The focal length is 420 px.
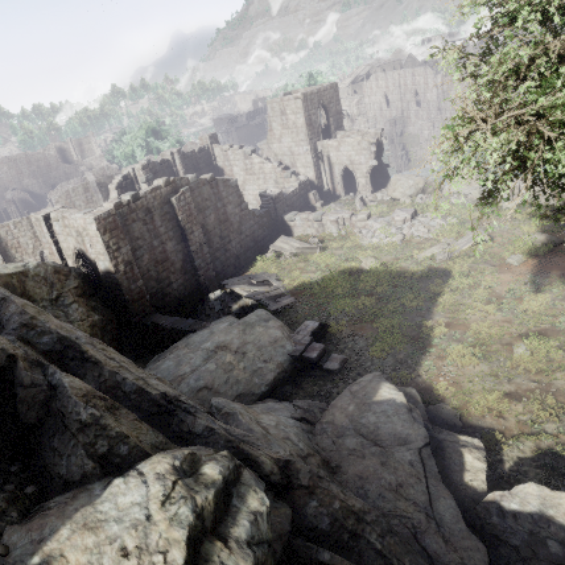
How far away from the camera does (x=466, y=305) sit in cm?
1801

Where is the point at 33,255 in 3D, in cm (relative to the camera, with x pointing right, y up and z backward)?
(-2286, 258, -3776)

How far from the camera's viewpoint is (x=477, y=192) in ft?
95.8

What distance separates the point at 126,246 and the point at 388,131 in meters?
58.7

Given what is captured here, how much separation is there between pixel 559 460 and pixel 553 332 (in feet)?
18.4

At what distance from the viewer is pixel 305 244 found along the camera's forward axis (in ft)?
95.0

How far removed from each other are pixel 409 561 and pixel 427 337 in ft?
34.3

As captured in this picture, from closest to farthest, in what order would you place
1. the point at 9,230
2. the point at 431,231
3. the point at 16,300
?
1. the point at 16,300
2. the point at 431,231
3. the point at 9,230

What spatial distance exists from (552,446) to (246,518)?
963 cm

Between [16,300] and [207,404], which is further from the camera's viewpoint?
[207,404]

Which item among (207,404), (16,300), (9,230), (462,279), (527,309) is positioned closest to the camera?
(16,300)

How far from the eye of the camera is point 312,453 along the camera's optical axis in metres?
10.3

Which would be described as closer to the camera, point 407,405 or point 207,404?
point 407,405

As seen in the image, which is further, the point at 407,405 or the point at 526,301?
the point at 526,301

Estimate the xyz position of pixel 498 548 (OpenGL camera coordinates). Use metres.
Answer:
(4.08, -5.02, -8.51)

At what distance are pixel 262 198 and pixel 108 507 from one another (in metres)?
27.9

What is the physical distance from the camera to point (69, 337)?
1025cm

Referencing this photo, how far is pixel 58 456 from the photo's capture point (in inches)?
260

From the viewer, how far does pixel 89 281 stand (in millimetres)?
20898

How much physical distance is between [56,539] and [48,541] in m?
0.09

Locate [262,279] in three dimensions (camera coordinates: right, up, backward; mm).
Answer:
(-1249, 275, -24794)

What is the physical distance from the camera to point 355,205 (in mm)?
33878

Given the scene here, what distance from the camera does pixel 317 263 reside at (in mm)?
26419
